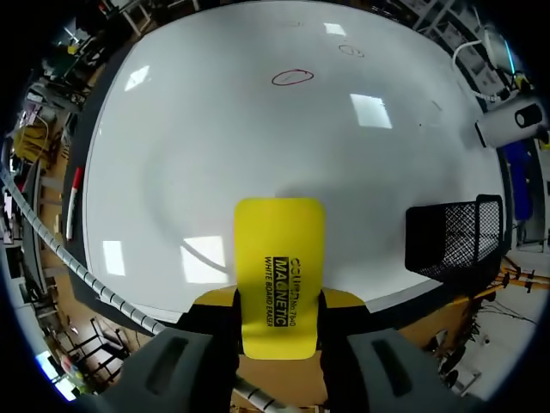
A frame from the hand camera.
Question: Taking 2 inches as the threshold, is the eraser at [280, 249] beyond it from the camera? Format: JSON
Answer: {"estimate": true}

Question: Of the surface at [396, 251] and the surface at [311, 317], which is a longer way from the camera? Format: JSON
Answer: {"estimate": "surface at [396, 251]"}

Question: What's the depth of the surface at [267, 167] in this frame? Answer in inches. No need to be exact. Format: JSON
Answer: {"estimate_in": 7}

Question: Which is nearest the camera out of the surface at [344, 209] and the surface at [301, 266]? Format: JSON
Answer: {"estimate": "surface at [301, 266]"}

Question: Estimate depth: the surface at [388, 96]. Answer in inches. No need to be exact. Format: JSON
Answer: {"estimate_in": 7}

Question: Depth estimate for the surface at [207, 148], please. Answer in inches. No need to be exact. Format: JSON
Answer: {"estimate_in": 7}

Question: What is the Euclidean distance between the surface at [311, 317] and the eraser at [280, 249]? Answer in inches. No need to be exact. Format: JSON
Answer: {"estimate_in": 2}

